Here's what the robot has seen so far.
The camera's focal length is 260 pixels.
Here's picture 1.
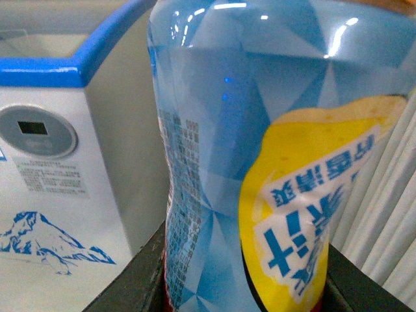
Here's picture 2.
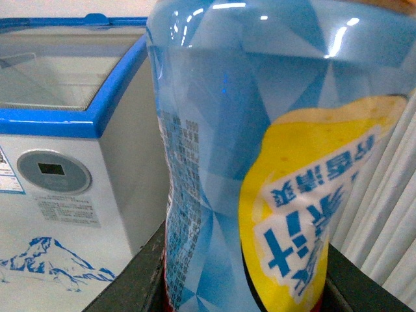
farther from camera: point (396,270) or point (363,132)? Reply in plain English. Point (396,270) is the more distant one.
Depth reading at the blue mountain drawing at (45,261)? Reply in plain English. Roughly 46.3 cm.
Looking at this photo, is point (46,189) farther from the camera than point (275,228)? Yes
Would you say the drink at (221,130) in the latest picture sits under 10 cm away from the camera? Yes
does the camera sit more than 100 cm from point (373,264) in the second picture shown No
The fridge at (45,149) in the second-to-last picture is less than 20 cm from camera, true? No
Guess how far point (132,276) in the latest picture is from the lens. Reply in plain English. Roughly 6.5 cm from the viewpoint.
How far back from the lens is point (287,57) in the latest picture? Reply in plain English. About 4.8 cm from the camera.
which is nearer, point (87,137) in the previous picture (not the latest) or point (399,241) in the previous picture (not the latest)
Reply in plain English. Point (87,137) in the previous picture (not the latest) is nearer the lens.
